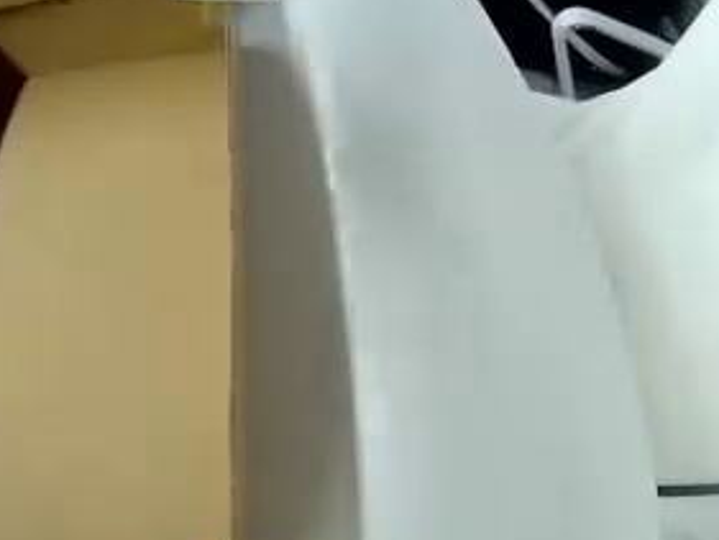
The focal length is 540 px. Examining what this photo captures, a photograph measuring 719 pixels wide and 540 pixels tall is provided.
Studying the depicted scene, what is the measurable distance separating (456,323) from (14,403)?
0.168m

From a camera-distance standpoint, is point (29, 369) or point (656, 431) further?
point (656, 431)

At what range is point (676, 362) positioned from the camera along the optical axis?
0.634ft

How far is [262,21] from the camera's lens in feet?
0.961

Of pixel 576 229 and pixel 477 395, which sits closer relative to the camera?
pixel 477 395

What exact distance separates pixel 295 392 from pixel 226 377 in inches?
0.96

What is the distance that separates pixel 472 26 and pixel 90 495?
322 mm

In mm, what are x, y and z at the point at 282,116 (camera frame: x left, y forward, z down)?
(34, 250, -74)

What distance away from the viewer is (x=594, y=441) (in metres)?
0.185

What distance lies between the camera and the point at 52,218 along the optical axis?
8.07 inches

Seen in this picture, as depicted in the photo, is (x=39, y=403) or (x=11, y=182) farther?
(x=11, y=182)

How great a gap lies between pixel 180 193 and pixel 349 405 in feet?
0.371

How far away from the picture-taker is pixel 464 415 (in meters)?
0.185

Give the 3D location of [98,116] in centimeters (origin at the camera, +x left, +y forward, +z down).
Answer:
(12.6, 23.9, -8.0)

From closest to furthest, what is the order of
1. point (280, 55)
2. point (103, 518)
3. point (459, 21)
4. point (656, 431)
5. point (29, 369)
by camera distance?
point (103, 518) < point (29, 369) < point (656, 431) < point (280, 55) < point (459, 21)

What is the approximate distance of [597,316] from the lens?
213 mm

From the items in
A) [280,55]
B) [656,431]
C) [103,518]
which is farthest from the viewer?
[280,55]

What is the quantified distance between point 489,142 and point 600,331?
0.340 feet

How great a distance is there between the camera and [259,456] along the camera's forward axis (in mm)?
168

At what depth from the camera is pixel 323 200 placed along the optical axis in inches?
8.88

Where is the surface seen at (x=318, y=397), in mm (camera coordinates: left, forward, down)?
(13, 181, 44)

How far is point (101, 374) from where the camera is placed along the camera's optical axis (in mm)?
173

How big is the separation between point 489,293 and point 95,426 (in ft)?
0.513
